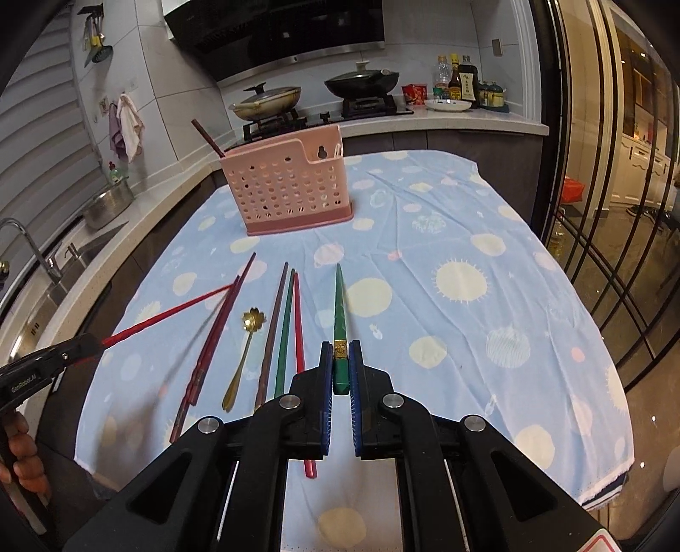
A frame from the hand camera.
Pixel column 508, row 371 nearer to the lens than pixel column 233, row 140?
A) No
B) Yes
B
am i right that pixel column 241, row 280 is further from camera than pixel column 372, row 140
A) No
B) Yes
A
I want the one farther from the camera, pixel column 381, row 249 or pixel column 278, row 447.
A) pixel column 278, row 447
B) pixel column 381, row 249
B
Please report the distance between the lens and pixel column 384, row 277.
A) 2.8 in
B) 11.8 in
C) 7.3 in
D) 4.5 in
B
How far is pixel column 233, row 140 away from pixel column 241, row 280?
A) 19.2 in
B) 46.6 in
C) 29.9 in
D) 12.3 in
B
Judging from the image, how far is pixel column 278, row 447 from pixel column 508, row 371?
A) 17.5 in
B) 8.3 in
B
